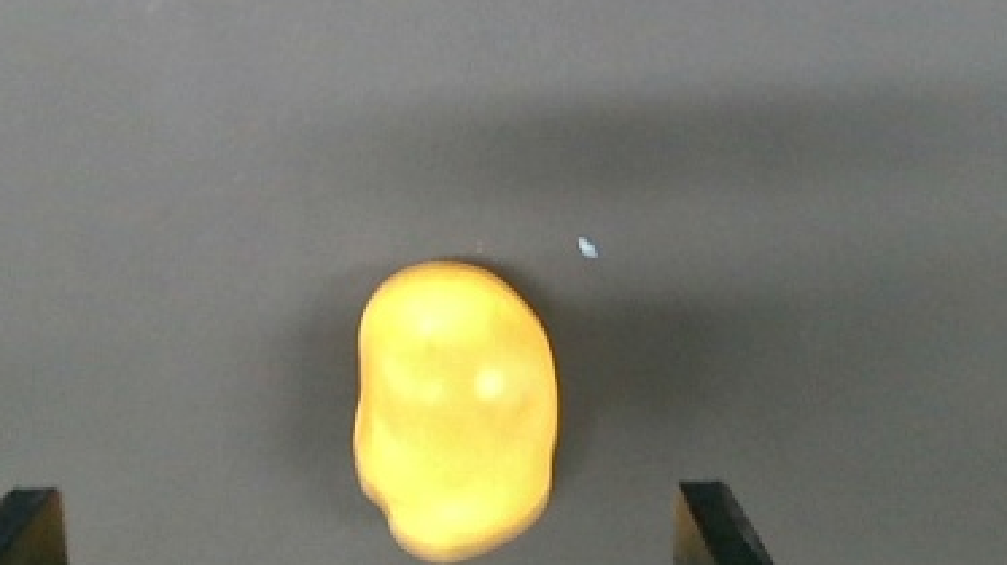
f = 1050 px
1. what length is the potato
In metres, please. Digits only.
0.093
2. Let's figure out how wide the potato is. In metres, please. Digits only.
0.062
